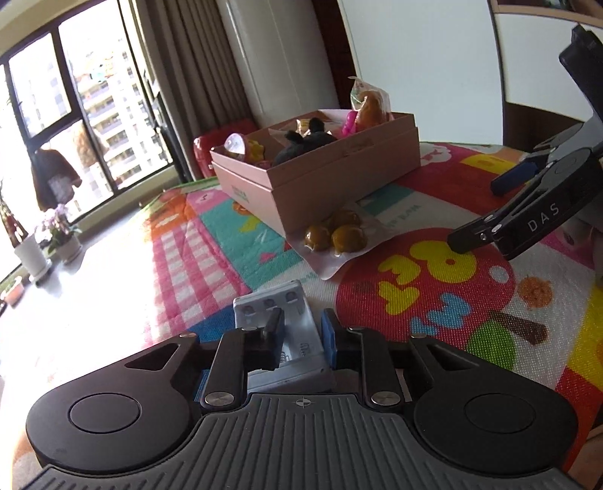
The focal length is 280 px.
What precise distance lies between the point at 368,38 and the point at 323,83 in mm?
344

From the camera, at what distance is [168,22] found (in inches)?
29.73

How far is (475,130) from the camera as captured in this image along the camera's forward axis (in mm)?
536

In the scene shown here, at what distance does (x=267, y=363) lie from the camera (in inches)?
3.65

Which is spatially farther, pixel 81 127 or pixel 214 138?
pixel 81 127

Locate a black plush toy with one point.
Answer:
(305, 145)

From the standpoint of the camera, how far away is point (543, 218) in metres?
0.106

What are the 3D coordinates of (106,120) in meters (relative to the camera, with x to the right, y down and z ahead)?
(-1.915, -1.238, 2.064)

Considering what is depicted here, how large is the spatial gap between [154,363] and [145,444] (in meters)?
0.036

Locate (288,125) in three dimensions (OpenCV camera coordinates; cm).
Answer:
(-1.9, -16.7, 36.4)

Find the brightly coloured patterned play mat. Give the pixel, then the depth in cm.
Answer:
(433,302), 15.7 cm

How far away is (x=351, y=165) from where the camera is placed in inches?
9.92

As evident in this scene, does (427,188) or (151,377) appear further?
(427,188)

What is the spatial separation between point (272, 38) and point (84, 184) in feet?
8.370

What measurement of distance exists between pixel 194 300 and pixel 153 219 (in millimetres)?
246

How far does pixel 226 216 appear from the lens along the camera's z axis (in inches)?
12.95

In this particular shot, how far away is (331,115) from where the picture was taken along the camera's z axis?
1.321ft

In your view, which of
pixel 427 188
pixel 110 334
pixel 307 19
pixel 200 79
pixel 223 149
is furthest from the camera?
pixel 200 79

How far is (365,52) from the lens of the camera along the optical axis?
0.677 m
